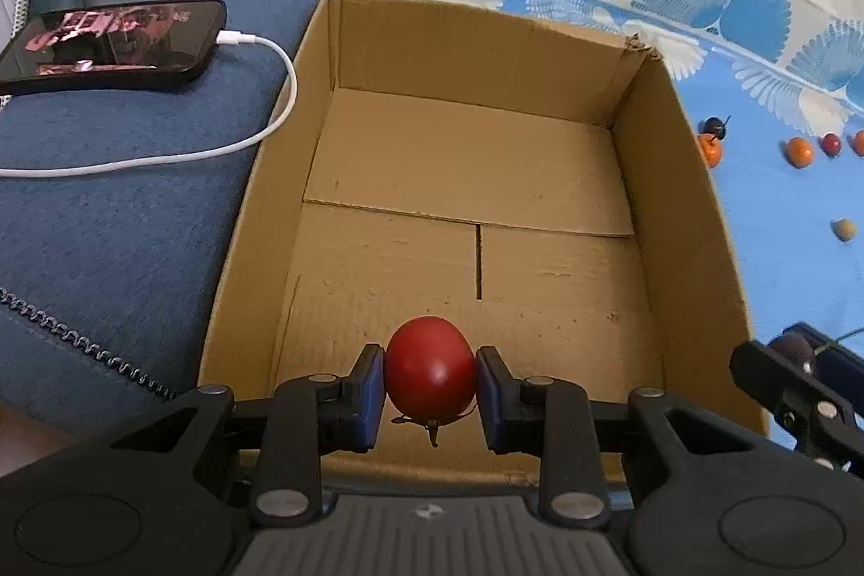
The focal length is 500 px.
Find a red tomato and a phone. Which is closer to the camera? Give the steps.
Red tomato: at (429, 368), depth ~ 13.4 cm
Phone: at (137, 45), depth ~ 24.3 cm
Comparison: 13.4 < 24.3
Closer to the camera: red tomato
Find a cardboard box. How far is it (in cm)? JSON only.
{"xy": [504, 177], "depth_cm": 41.3}
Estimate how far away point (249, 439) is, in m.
0.092
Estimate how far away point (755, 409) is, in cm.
21.6
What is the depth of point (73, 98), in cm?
22.6
